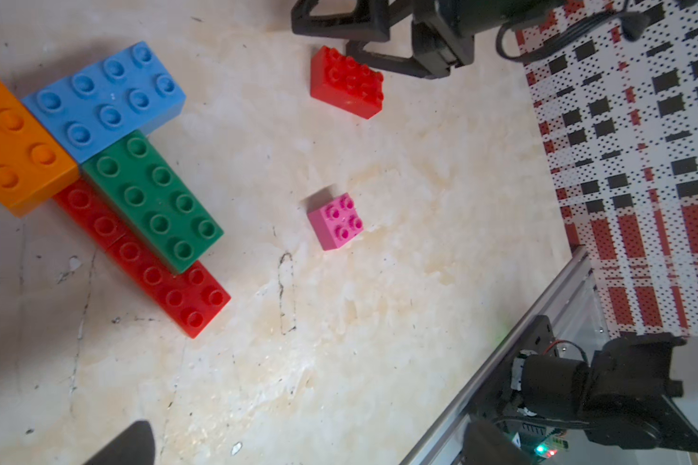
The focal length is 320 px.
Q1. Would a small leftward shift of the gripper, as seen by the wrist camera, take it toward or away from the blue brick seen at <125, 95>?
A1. toward

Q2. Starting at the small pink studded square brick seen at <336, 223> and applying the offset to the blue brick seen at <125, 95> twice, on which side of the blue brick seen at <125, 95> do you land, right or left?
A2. left

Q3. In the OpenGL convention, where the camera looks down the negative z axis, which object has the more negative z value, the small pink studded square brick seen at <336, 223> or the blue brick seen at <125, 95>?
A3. the small pink studded square brick

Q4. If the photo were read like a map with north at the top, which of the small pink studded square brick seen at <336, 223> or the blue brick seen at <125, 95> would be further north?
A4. the blue brick

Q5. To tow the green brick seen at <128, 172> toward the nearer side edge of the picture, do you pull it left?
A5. yes

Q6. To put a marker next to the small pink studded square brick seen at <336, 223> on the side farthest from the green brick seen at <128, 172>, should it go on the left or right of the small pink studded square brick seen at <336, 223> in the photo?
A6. right

